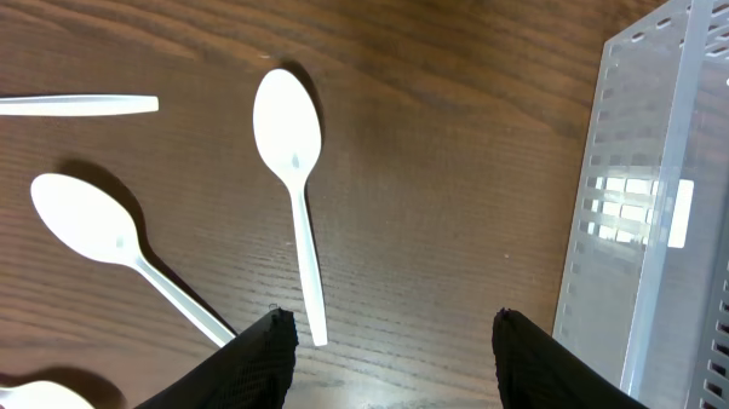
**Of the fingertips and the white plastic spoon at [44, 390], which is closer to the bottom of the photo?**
the white plastic spoon at [44, 390]

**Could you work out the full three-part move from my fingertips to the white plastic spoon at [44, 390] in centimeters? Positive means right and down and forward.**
-20.8, +13.8, +8.7

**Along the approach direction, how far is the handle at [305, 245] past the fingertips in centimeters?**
13.3

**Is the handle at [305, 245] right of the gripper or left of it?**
left

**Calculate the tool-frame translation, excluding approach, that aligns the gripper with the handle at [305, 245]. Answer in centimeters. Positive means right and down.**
-5.2, +6.4

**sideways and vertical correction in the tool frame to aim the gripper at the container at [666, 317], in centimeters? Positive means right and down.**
+18.8, +12.1

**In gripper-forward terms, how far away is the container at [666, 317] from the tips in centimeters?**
13.0

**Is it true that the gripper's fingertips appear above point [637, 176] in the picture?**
no

